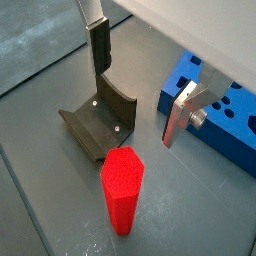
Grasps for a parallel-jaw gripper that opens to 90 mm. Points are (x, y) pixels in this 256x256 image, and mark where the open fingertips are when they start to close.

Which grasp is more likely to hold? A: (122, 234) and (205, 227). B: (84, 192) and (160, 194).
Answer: B

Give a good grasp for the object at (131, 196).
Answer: [[93, 186], [151, 187]]

